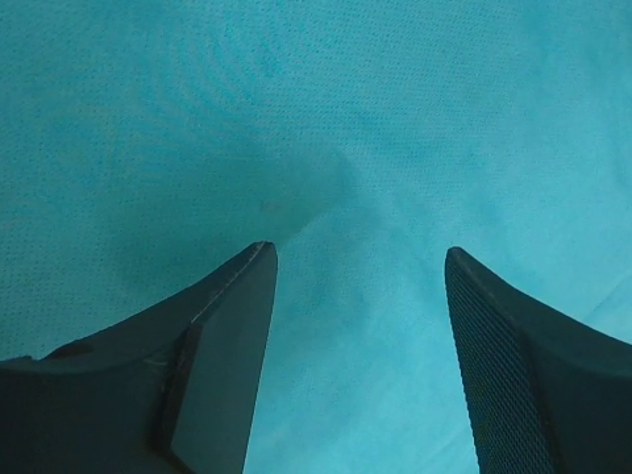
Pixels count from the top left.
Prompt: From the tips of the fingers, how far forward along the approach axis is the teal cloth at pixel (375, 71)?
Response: 5.4 cm or so.

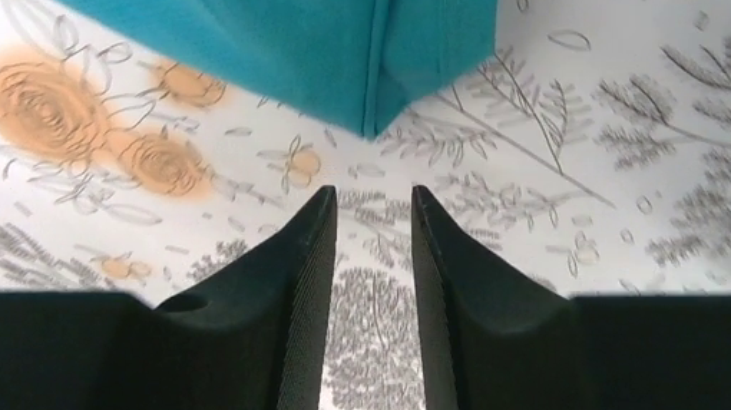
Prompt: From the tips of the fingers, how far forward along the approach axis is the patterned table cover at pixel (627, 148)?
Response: 2.6 cm or so.

